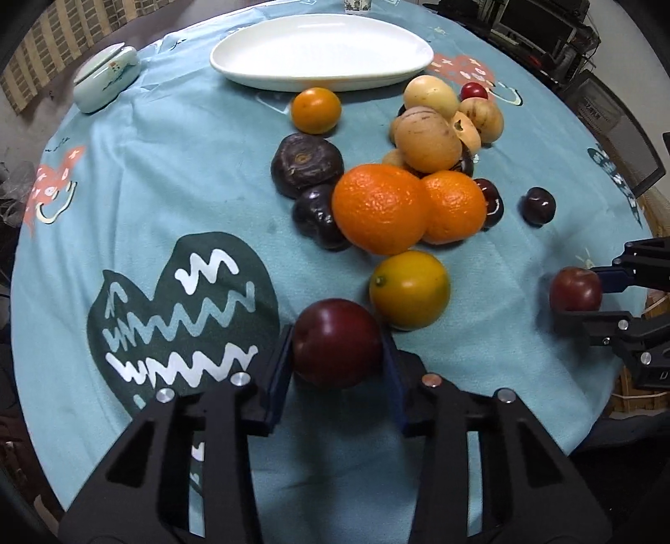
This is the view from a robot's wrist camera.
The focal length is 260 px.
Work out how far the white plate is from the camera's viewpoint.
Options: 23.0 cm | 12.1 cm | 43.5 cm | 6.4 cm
23.0 cm
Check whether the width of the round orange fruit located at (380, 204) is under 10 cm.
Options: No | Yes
Yes
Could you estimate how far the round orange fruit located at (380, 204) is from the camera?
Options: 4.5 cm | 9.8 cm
9.8 cm
